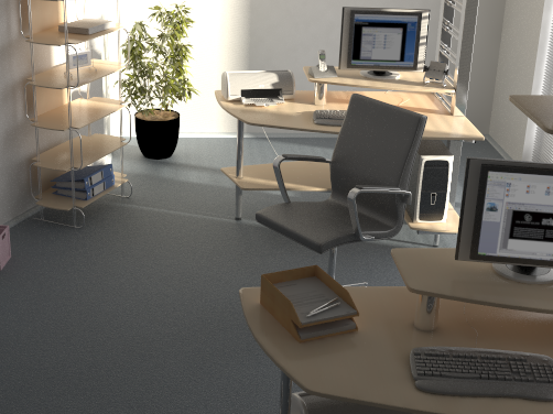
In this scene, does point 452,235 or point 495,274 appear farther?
point 452,235

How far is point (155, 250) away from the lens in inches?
222

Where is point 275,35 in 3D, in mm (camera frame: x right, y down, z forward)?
(-5, -1300, 7449)

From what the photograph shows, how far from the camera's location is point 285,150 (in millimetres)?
7436

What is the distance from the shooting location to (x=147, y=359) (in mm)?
4514

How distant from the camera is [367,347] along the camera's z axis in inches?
128

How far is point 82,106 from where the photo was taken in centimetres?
611

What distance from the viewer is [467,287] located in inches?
131

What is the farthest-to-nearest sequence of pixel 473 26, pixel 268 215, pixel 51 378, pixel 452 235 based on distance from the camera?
1. pixel 452 235
2. pixel 473 26
3. pixel 268 215
4. pixel 51 378

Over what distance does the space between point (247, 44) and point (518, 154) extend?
2.18 metres

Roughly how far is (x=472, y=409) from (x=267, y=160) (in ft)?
14.5

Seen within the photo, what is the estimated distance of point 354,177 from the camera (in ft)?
16.2

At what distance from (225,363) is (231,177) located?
176 cm

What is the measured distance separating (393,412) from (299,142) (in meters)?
4.30

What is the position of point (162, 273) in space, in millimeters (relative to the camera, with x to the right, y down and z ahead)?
(-629, 368, 5365)

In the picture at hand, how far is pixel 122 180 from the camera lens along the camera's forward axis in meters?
6.33

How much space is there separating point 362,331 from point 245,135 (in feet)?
14.8

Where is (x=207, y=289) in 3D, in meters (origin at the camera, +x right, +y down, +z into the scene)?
(-0.37, 0.44, 5.21)

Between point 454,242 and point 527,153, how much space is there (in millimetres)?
1541

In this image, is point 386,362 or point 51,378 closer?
point 386,362

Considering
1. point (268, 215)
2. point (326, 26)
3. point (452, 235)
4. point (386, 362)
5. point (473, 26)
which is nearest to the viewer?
point (386, 362)

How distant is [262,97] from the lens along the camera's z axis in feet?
19.7
